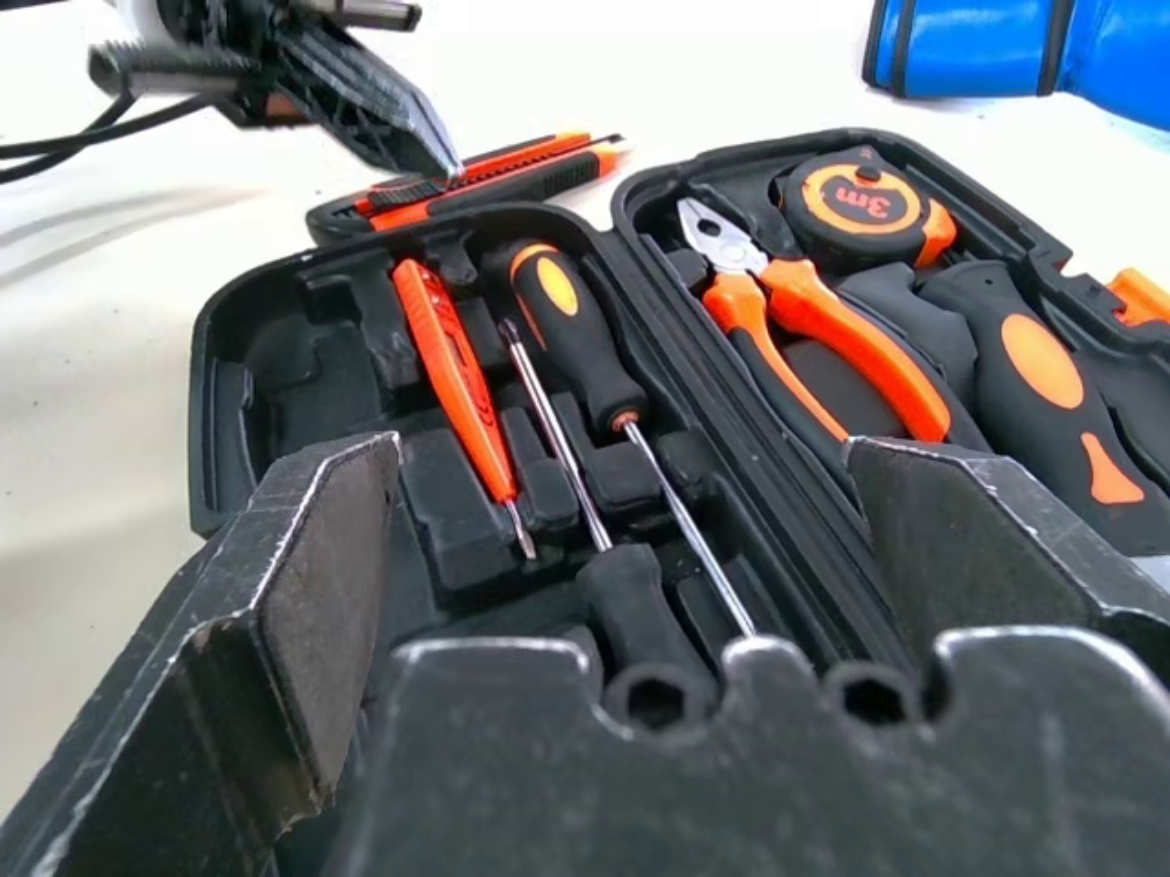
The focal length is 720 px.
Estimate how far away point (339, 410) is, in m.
0.192
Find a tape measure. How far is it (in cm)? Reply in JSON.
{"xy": [860, 218], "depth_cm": 21.0}
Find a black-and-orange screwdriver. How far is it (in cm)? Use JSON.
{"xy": [436, 327], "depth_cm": 18.5}
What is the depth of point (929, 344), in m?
0.178
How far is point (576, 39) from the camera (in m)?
0.411
